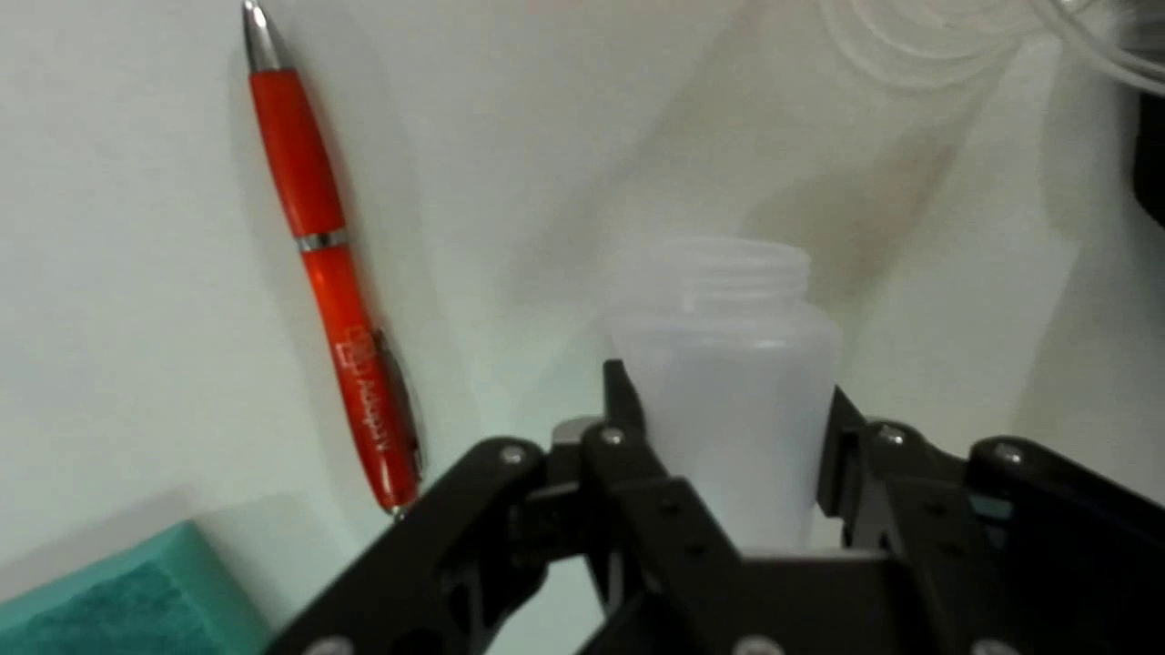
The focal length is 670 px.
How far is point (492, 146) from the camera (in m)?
0.168
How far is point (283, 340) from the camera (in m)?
0.176
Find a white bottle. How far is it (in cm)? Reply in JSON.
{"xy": [733, 409], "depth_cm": 15.1}
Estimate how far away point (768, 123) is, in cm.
17.3
